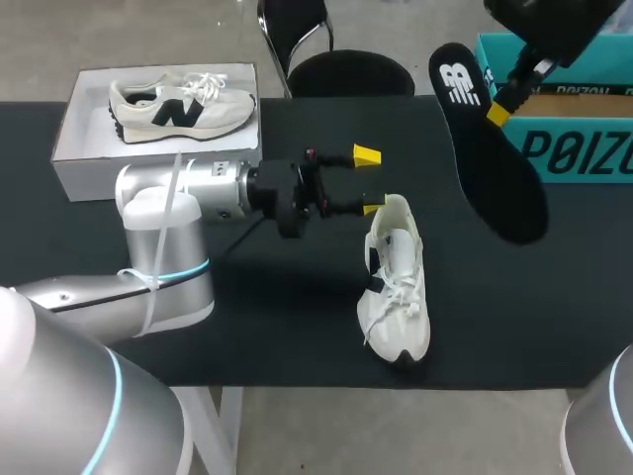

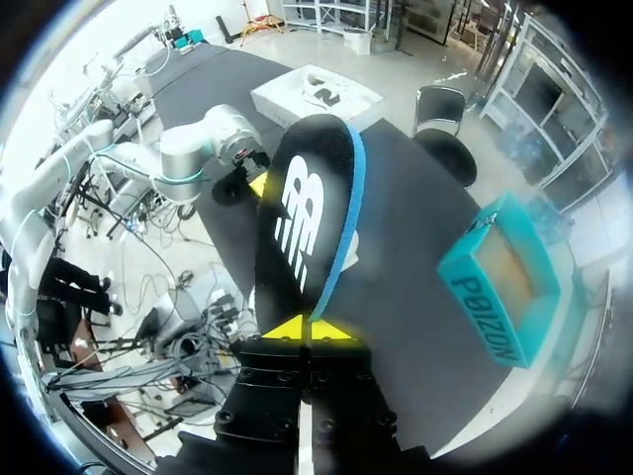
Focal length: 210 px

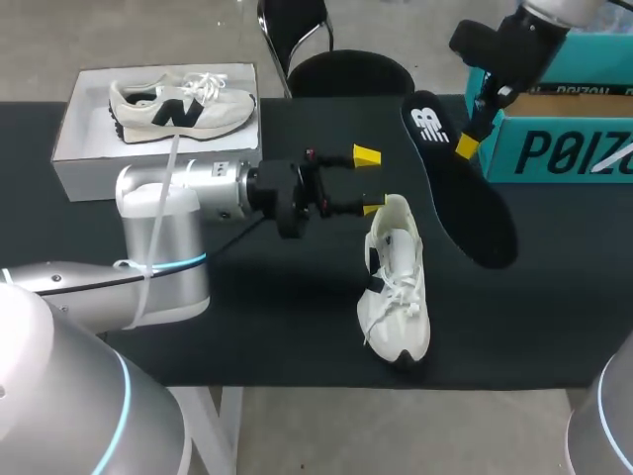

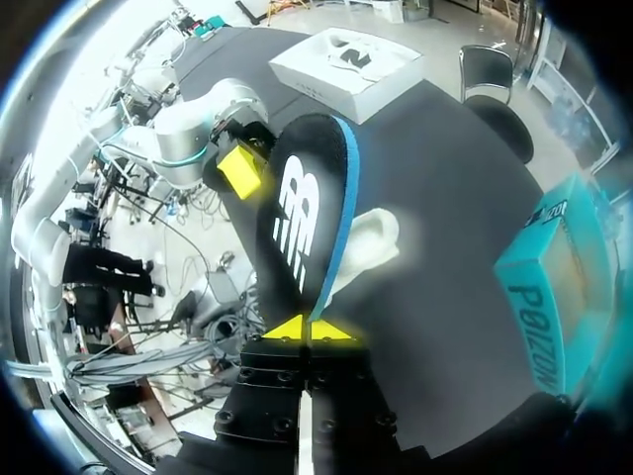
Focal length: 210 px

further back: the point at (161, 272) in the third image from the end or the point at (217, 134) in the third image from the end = point at (161, 272) in the third image from the end
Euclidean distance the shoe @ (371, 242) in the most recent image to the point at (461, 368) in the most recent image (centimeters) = 33.9
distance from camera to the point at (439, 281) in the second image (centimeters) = 45.9
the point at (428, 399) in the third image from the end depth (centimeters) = 36.7
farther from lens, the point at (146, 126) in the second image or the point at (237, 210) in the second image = point at (146, 126) in the second image
